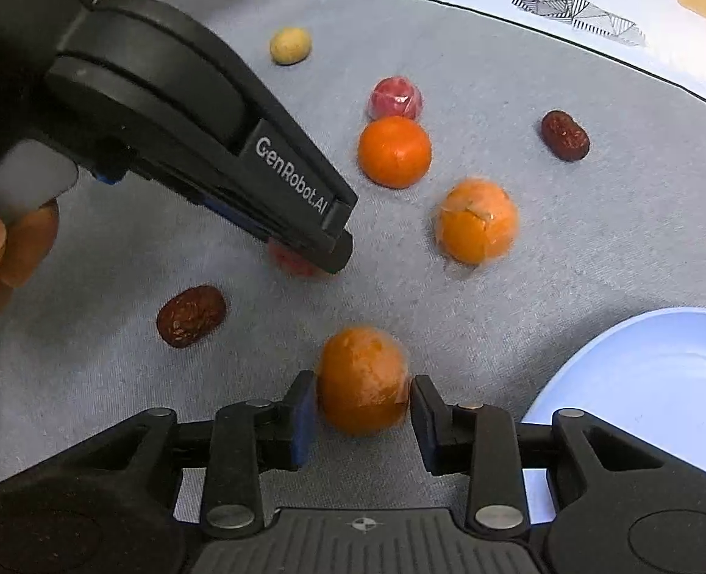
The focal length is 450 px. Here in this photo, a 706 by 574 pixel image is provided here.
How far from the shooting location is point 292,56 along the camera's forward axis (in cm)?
27.8

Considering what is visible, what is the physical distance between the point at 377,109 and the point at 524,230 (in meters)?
0.103

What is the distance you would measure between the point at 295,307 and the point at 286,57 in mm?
182

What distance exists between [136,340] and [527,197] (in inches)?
8.22

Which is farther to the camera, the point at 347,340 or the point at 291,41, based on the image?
the point at 291,41

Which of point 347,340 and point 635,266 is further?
point 635,266

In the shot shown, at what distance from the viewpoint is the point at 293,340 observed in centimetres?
19.4

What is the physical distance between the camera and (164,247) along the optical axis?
0.222m

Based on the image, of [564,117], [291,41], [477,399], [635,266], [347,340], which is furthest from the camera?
[291,41]

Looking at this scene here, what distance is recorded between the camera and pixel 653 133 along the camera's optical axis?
9.42 inches

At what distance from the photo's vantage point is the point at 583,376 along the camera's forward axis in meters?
0.159

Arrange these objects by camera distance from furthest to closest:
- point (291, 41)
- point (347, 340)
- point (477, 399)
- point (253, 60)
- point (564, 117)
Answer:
1. point (253, 60)
2. point (291, 41)
3. point (564, 117)
4. point (477, 399)
5. point (347, 340)

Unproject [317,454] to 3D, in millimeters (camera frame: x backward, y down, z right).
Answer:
(-171, 66, -14)

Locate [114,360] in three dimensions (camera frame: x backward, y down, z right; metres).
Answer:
(-0.195, 0.035, -0.114)

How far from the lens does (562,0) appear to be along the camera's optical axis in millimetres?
314

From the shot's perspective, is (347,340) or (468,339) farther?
(468,339)

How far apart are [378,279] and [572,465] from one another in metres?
0.144

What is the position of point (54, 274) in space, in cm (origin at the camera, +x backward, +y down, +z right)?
(-22.2, -0.6, -17.2)

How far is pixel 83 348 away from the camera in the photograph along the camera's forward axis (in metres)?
0.198

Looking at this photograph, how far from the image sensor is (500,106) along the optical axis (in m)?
0.255

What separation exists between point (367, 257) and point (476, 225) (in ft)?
0.177

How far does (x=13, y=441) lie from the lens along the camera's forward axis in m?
0.176

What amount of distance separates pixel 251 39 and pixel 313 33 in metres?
0.048
